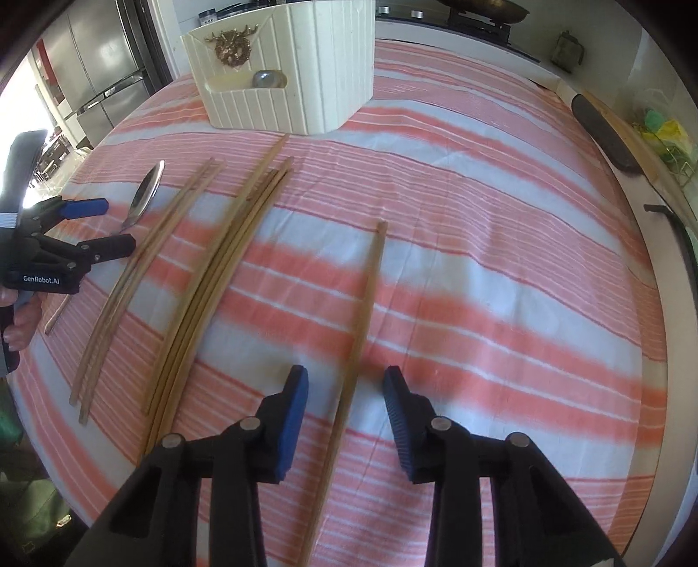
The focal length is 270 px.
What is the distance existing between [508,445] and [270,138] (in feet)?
0.864

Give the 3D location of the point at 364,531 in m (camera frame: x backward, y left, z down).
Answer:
(-0.092, -0.009, 0.108)

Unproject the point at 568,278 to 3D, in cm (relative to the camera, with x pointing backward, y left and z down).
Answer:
(-14.1, -15.8, -1.6)

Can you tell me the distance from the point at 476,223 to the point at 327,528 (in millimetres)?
196

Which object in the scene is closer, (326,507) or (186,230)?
(326,507)

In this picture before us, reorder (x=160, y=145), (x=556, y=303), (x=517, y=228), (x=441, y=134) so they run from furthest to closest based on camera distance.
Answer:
(x=160, y=145) > (x=441, y=134) > (x=517, y=228) > (x=556, y=303)

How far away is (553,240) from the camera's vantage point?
0.153 m

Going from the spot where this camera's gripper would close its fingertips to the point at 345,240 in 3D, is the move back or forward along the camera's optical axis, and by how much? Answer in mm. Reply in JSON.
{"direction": "forward", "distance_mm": 26}

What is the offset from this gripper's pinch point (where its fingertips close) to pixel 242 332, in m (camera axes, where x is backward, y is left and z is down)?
(-0.005, 0.055, -0.020)

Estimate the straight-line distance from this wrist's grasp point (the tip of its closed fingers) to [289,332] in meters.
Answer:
0.036

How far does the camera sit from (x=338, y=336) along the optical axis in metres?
0.133

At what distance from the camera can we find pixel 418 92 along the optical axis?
236 mm

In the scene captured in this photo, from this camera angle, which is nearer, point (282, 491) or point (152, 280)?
point (282, 491)

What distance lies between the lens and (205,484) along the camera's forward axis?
0.100 metres

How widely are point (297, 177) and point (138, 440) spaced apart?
20.6cm

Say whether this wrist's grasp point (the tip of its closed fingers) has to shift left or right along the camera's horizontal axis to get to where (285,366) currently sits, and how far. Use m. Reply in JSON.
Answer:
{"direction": "left", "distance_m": 0.030}

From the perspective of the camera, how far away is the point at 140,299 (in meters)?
0.143

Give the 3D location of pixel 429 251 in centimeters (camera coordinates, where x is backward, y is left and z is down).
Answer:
(-15.0, -4.9, -2.9)

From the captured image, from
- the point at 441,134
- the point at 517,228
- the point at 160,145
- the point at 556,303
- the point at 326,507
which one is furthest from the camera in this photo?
the point at 160,145

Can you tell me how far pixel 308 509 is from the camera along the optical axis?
0.322 ft

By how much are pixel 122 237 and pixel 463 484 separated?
0.239 m

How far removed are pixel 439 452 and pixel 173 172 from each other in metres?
0.283

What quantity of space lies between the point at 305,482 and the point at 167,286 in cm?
14.1

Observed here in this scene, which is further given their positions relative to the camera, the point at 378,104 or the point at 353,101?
the point at 378,104

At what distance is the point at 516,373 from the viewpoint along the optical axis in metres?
0.120

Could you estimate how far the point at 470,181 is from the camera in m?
0.174

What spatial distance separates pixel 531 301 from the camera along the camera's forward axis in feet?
0.444
